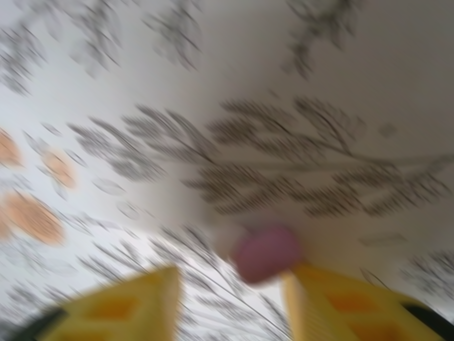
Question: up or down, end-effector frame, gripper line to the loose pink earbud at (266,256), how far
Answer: Roughly 0.6 inches up.

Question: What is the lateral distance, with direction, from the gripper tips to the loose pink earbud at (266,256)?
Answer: It comes to 0.4 inches right.

